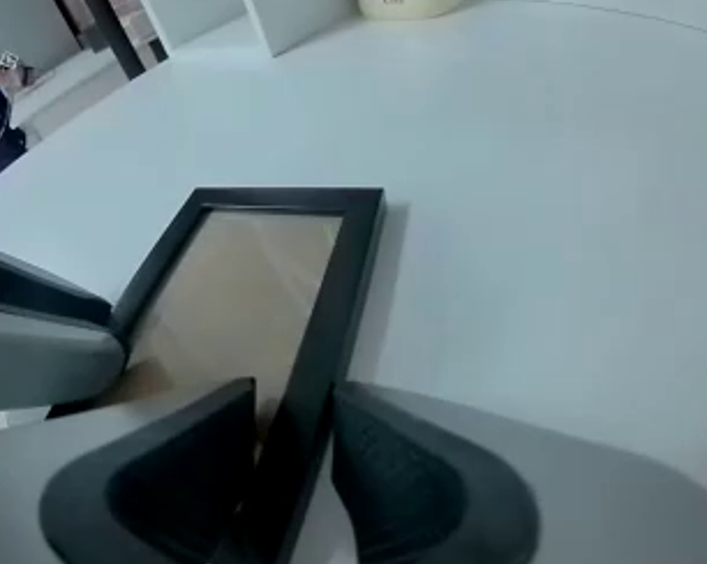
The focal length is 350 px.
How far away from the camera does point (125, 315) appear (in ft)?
0.464

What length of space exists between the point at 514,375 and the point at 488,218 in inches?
2.85

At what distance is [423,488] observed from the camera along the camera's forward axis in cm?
7.7

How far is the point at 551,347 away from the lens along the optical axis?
121mm

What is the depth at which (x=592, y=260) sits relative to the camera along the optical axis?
13.5 cm

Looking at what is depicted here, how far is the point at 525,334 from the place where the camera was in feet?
0.413

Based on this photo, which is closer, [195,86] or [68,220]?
[68,220]

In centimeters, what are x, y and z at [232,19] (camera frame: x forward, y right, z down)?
(49.1, -20.9, -46.8)

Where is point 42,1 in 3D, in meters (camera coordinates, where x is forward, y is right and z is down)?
(1.213, -1.933, -1.703)

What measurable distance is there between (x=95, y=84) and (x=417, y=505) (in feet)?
4.241

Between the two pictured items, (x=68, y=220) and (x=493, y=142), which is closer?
(x=493, y=142)

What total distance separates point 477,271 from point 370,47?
0.275m

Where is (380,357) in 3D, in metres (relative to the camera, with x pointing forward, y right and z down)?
(0.132, 0.010, 0.028)

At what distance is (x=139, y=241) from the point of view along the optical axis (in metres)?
0.195

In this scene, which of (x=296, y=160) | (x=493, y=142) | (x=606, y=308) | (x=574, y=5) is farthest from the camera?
(x=574, y=5)

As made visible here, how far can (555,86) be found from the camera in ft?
0.672

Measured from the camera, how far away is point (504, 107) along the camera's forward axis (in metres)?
0.202

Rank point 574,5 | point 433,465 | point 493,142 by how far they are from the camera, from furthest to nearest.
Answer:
point 574,5 > point 493,142 > point 433,465

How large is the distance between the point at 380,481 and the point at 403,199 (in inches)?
4.98

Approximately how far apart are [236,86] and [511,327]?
333 millimetres

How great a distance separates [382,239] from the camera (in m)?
0.162

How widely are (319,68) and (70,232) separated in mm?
267

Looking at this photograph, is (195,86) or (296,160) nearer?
(296,160)
